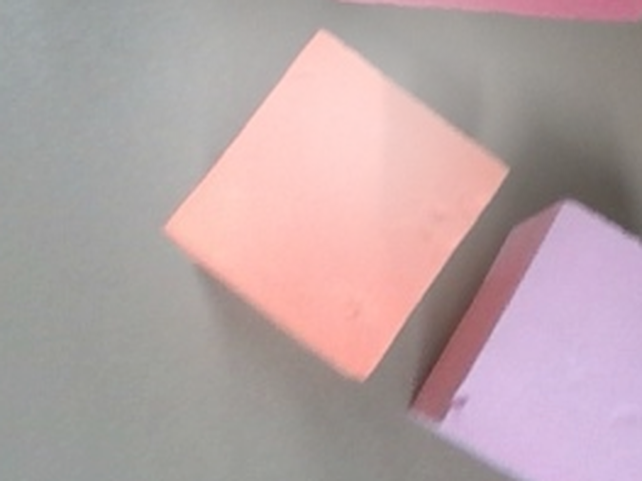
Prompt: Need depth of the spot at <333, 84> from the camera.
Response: 9.2 in.

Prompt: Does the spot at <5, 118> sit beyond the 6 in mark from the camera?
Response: Yes.

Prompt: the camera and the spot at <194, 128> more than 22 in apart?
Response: No.

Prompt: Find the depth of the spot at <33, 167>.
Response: 11.4 in.

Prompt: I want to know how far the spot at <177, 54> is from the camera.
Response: 11.5 in.

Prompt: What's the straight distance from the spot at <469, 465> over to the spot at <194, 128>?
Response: 5.0 in.

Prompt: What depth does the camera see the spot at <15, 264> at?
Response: 11.2 in.

